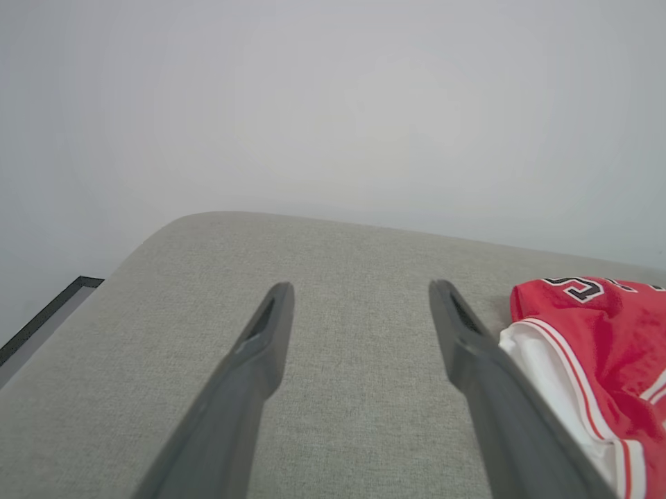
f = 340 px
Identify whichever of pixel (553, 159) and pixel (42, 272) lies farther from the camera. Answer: Pixel (42, 272), by depth.
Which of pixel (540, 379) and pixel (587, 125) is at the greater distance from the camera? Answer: Pixel (587, 125), I'd say.
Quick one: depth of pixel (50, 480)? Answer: Approximately 8.9 in.
